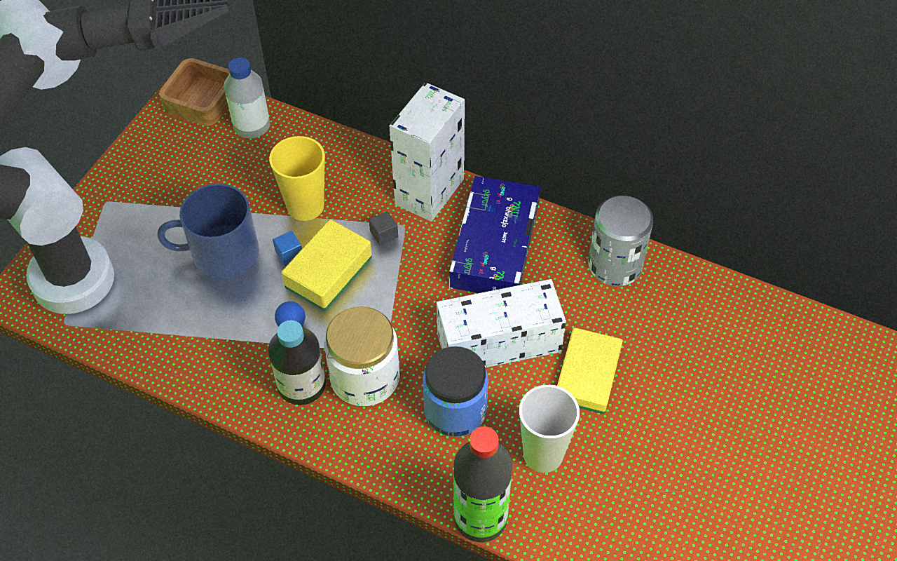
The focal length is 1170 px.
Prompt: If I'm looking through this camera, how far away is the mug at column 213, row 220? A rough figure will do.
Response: 1.6 m.

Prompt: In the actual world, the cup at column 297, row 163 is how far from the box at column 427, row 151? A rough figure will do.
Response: 0.2 m.

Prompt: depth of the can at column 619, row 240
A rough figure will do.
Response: 1.5 m.

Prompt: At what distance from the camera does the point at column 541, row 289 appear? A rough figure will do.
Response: 1.5 m.

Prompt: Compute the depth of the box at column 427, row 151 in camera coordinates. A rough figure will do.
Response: 1.5 m.

